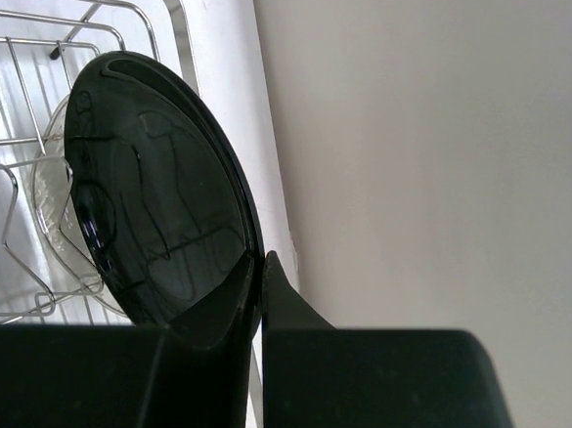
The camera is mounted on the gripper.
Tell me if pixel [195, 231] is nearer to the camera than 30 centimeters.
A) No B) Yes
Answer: B
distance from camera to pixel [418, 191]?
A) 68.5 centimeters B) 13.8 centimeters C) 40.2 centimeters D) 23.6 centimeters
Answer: C
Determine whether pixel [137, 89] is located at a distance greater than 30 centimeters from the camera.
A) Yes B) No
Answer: B
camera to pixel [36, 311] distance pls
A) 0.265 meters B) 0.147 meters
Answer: A
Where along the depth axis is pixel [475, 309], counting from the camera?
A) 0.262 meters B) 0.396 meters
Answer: B
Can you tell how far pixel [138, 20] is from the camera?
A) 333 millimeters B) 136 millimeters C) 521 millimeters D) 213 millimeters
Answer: A
